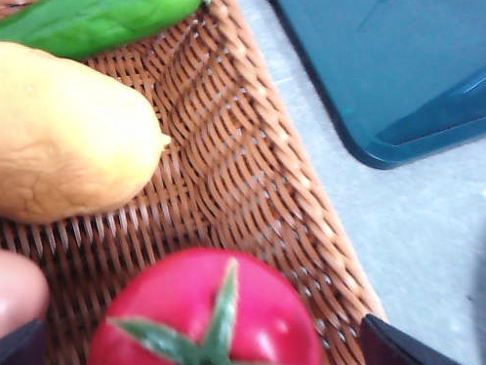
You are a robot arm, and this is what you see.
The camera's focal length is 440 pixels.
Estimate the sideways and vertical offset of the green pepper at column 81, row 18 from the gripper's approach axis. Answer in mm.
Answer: Aligning the claw with the green pepper at column 81, row 18 in the end effector's frame takes 52 millimetres left and 86 millimetres up.
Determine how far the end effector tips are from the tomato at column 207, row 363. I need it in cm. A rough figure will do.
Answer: About 1 centimetre from the tomato at column 207, row 363.
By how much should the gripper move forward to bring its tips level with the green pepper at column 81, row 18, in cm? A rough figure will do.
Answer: Still 10 centimetres.
